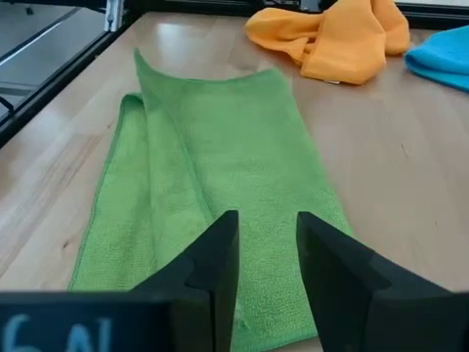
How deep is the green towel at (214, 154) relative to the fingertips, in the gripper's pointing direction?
18.8 centimeters in the pointing direction.

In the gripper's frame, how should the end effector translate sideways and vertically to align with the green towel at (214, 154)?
Move the gripper 4.1 centimeters left and 3.0 centimeters down.

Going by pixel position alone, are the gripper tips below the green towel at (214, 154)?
Yes.

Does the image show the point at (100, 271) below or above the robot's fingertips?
In the image, the point at (100, 271) is below the robot's fingertips.

